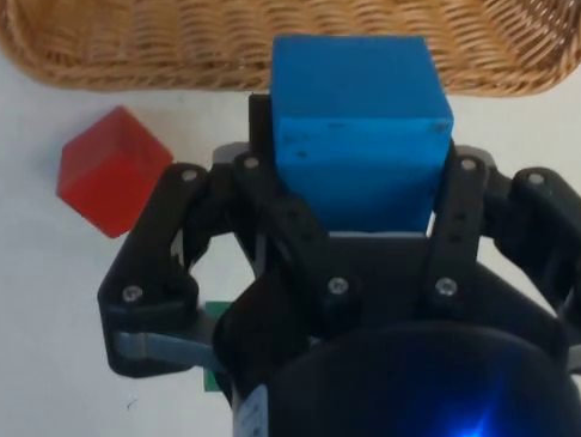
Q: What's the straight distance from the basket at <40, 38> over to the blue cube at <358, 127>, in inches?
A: Best guess: 9.1 in.
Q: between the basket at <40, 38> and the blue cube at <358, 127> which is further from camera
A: The basket is more distant.
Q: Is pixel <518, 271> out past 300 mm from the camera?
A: yes
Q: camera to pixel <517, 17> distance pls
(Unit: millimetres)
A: That's 405 mm.
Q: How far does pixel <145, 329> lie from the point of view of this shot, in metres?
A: The depth is 0.148 m.
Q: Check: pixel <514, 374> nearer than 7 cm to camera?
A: no
